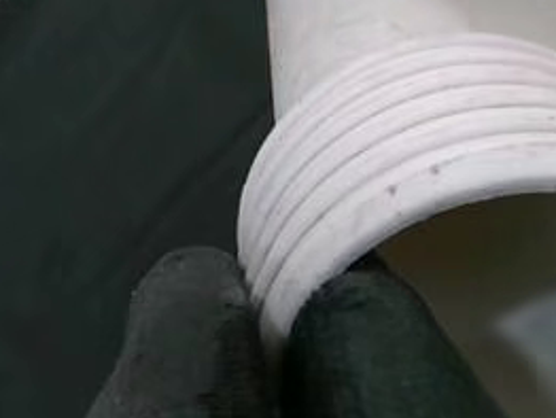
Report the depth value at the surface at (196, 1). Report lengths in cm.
45.2 centimetres
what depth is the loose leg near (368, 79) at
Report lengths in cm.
9.1 centimetres
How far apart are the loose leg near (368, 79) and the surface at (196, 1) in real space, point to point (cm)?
37.8 centimetres
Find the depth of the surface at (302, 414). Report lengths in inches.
2.8 inches
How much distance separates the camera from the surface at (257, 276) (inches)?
3.3 inches
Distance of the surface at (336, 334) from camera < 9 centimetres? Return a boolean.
true
